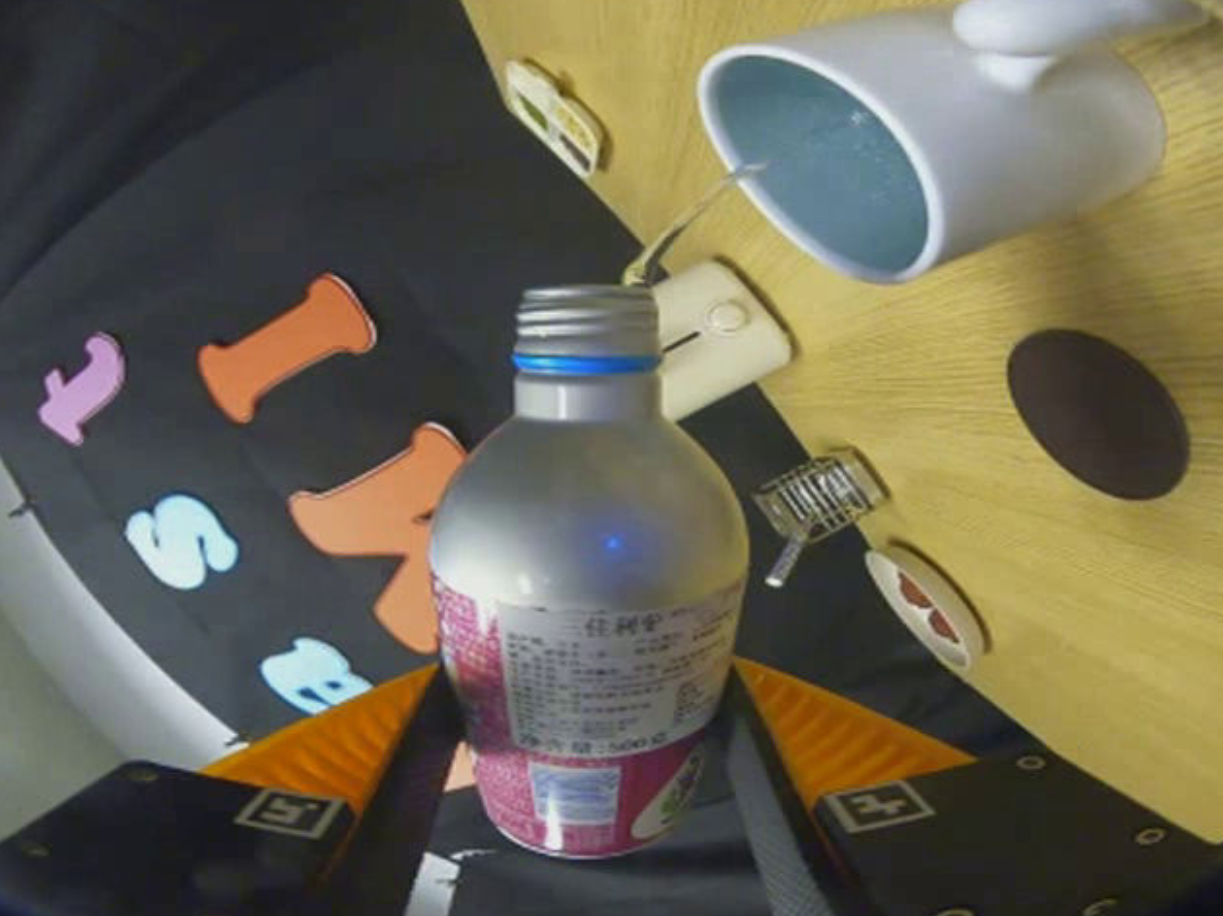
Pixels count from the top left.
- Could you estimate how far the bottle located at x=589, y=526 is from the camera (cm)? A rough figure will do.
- About 10 cm.
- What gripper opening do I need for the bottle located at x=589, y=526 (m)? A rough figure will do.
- About 0.06 m.
